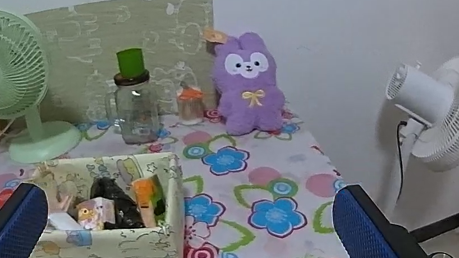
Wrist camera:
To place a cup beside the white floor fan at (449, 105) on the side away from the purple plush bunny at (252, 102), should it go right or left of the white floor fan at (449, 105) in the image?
Right.
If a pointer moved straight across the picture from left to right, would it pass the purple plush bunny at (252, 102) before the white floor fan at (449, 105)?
Yes.
